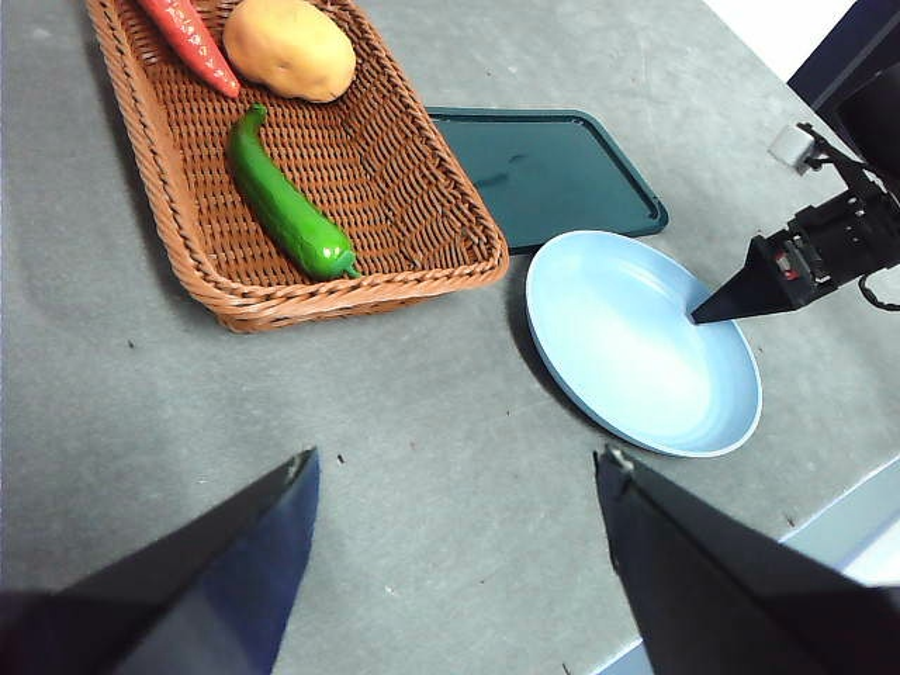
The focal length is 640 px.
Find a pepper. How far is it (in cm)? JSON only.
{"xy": [290, 210], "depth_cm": 37.3}
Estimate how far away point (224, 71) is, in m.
0.44
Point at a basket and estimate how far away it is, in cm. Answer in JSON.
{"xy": [169, 184], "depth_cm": 32.2}
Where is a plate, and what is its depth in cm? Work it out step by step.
Pixel: (661, 407)
Opposite edges: (551, 240), (730, 452)
Size in the image = sqrt((730 - 551)^2 + (452 - 240)^2) = 277 px
True size ≈ 19.7 cm
Depth = focal length * true size / size in the image = 640 * 19.7 / 277 = 45.5 cm
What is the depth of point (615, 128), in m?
0.69
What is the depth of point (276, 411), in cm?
34.4
